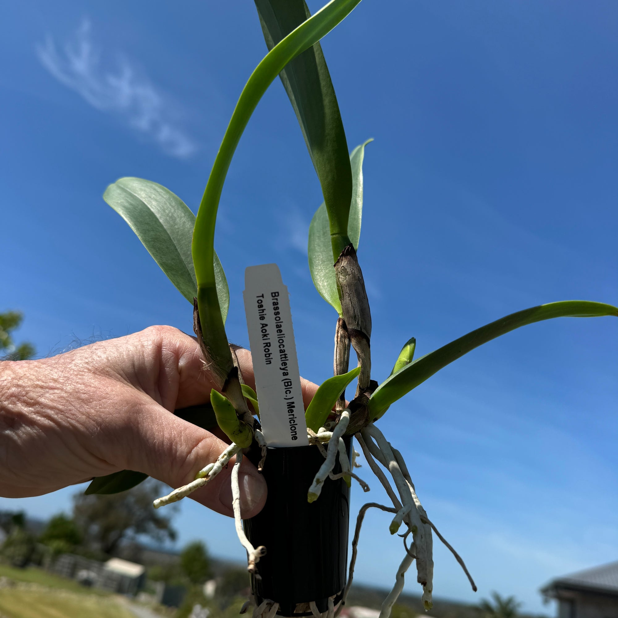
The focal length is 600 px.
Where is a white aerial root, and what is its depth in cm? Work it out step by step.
Pixel: (404, 516)
Opposite edges: (370, 423), (430, 607)
Apparent span = √((430 − 370)² + (607 − 423)²) = 194 px
True span ≈ 8.1 cm
Depth = focal length × true span ÷ apparent span = 600 × 8.1 ÷ 194 = 25.1 cm
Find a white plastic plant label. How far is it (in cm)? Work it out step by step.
Pixel: (273, 356)
Opposite edges: (261, 265), (287, 445)
Apparent span = √((287 − 261)² + (445 − 265)²) = 182 px
True span ≈ 7.8 cm
Depth = focal length × true span ÷ apparent span = 600 × 7.8 ÷ 182 = 25.7 cm
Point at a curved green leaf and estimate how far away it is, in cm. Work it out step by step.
Pixel: (323, 235)
Opposite edges: (319, 293), (369, 139)
Apparent span = √((369 − 319)² + (293 − 139)²) = 162 px
True span ≈ 9.4 cm
Depth = focal length × true span ÷ apparent span = 600 × 9.4 ÷ 162 = 34.8 cm
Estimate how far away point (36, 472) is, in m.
0.312
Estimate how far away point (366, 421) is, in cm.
28.0
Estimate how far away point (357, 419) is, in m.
0.277
